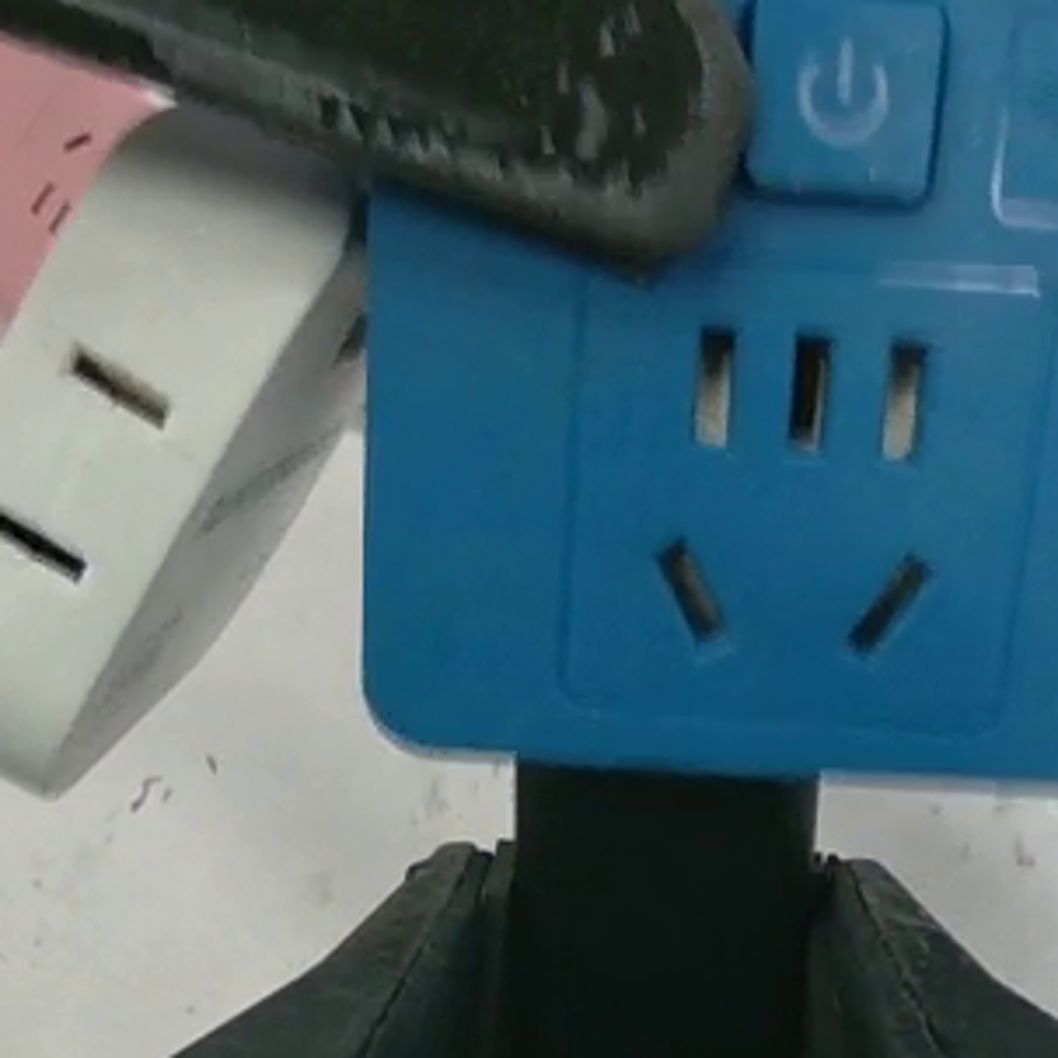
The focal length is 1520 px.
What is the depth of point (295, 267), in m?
0.10
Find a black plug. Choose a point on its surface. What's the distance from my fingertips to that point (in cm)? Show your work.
Where the fingertips would meet: pixel (656, 882), depth ≈ 14.9 cm
Black plug: pixel (654, 1049), depth ≈ 12.9 cm
Ahead = object depth - fingertip depth = 12.9 - 14.9 = -2.0 cm
Right of the fingertips ≈ 0.0 cm
Down from the fingertips ≈ 1.2 cm
Distance = √(ahead² + right² + down²) = √((-2.0)² + 0.0² + 1.2²) = 2.3 cm
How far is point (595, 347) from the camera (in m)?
0.10
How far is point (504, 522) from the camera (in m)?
0.10
